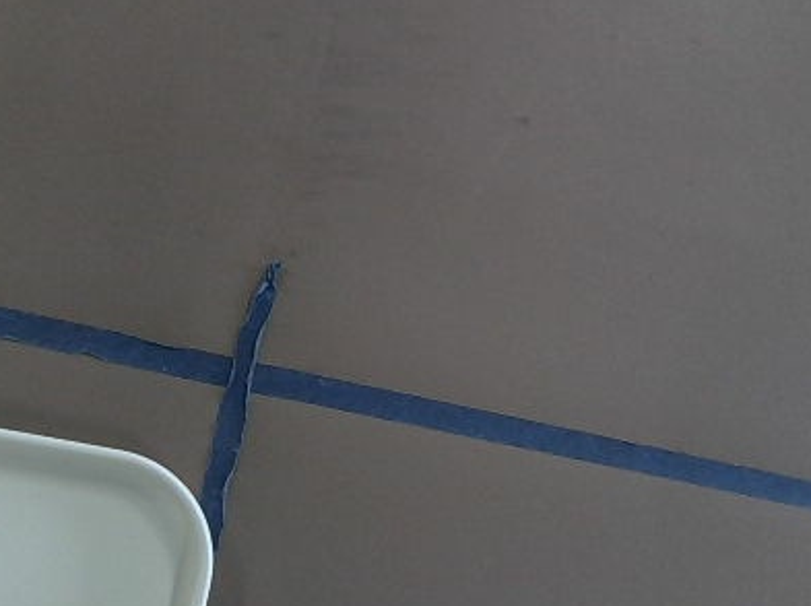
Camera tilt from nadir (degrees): 15°
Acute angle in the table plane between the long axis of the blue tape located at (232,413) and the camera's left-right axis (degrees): 79°
